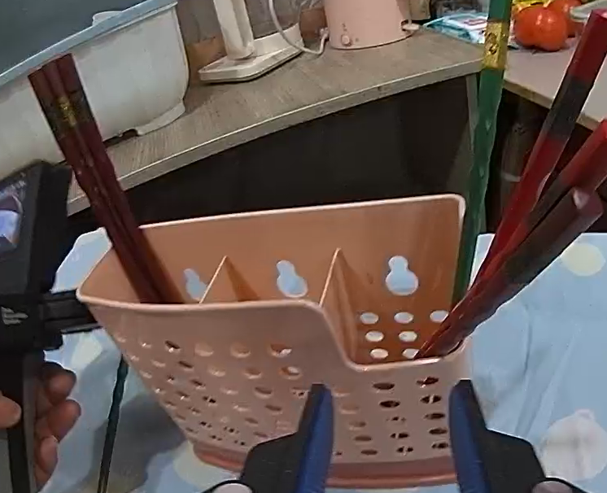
If I'm looking through this camera, how far away is the point at (160,455)?
A. 67 centimetres B. 136 centimetres C. 33 centimetres
-> C
If I'm looking through this camera, how far away is the point at (7,435)?
A. 22 centimetres B. 15 centimetres
-> A
If I'm looking through this camera, how far away is the point at (89,412)?
A. 137 centimetres B. 19 centimetres C. 72 centimetres D. 37 centimetres
-> D
